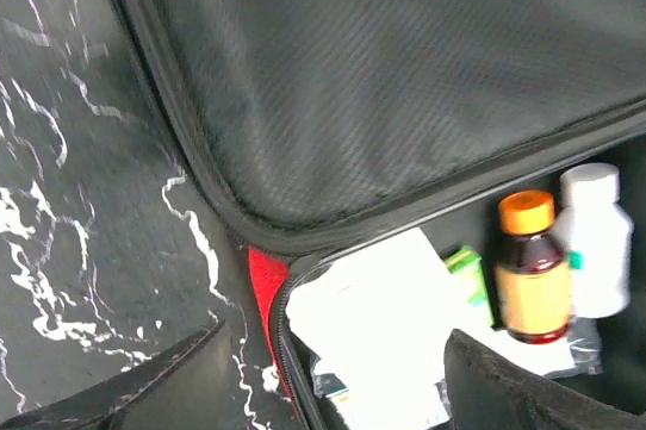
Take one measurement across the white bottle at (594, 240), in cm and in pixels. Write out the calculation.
Actual size: about 4.4 cm
Edges: (566, 248), (632, 230)
Apparent size = sqrt((632 - 566)^2 + (248 - 230)^2) = 68 px
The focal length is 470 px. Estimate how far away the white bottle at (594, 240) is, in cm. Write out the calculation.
Distance = focal length * actual size / apparent size = 470 * 4.4 / 68 = 30.4 cm
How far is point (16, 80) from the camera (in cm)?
21.4
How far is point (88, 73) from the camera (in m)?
0.221
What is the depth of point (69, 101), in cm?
22.4
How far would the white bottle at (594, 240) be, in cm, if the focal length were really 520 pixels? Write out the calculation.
Distance = focal length * actual size / apparent size = 520 * 4.4 / 68 = 33.6 cm
